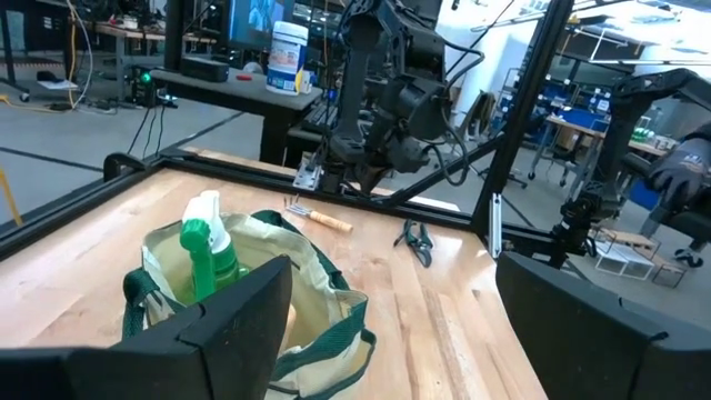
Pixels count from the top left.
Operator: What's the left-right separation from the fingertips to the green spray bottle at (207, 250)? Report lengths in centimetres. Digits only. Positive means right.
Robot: -9.8
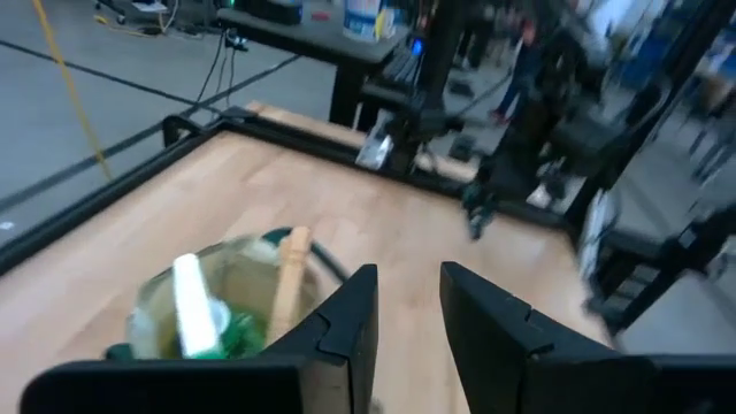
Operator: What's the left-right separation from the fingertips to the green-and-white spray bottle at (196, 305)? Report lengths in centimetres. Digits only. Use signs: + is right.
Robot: -10.2
